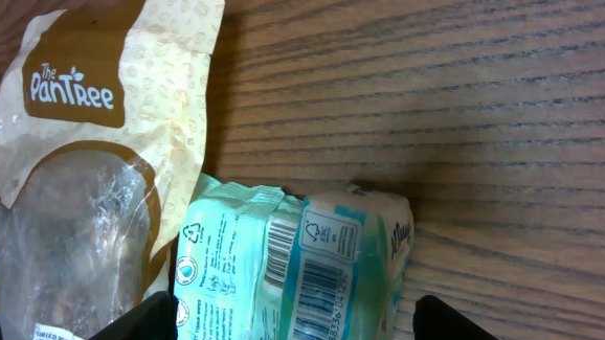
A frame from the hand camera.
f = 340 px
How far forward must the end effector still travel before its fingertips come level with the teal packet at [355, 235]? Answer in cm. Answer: I'd say 0.6cm.
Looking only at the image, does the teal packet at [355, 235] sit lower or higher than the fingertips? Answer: The teal packet at [355, 235] is higher in the image.
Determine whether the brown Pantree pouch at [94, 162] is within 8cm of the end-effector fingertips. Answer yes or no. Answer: No
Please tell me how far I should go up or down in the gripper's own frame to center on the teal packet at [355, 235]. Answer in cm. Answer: The teal packet at [355, 235] is 2.1cm up.
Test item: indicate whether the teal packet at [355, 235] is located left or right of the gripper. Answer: The answer is right.
